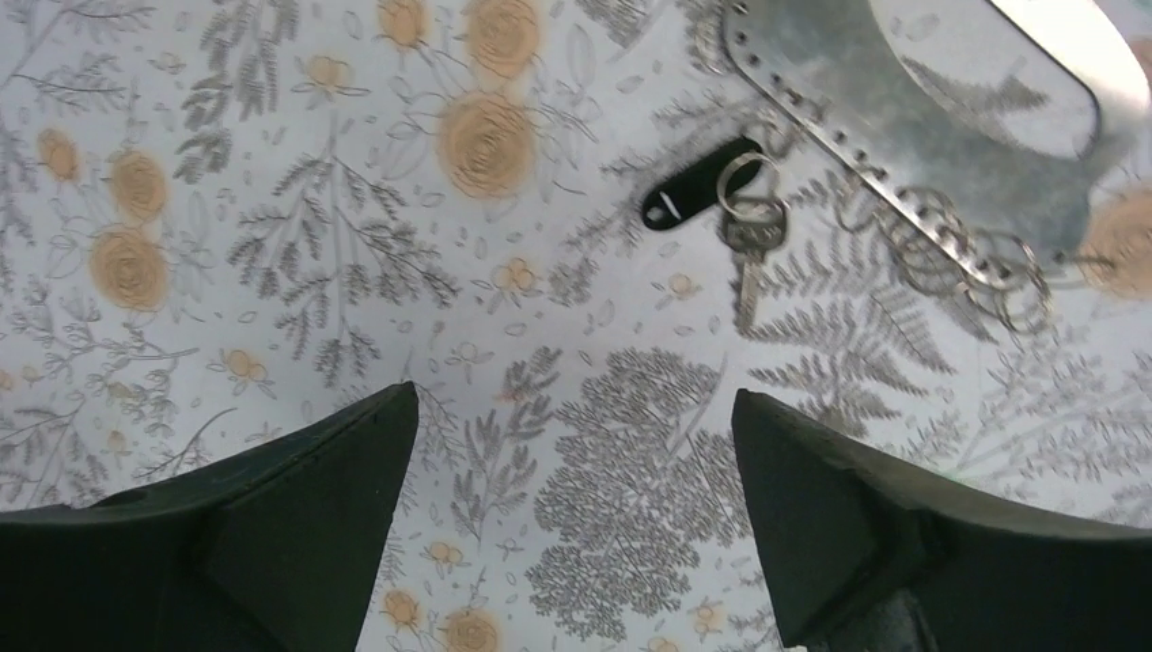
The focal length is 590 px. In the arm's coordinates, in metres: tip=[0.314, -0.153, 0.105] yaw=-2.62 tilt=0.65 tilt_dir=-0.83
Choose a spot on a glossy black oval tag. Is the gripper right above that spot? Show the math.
Glossy black oval tag: at (682, 197)
Where the gripper would land: (610, 322)
Gap right in the picture ~ 0.027 m
Gap up in the picture ~ 0.050 m
Picture right, in the arm's axes = (cos(yaw), sin(yaw)) = (cos(-2.62), sin(-2.62)) = (-0.867, -0.498)
Picture up, in the arm's axes = (-sin(yaw), cos(yaw)) = (0.498, -0.867)
Move = gap right * picture right + gap up * picture up = 0.027 * (-0.867, -0.498) + 0.050 * (0.498, -0.867) = (0.001, -0.057) m
Target = tip + move = (0.314, -0.153) + (0.001, -0.057) = (0.315, -0.210) m
Length of the move = sqrt(0.001**2 + (-0.057)**2) = 0.057 m
Lined up (within 0.02 m)? 0.057 >= 0.02, so no
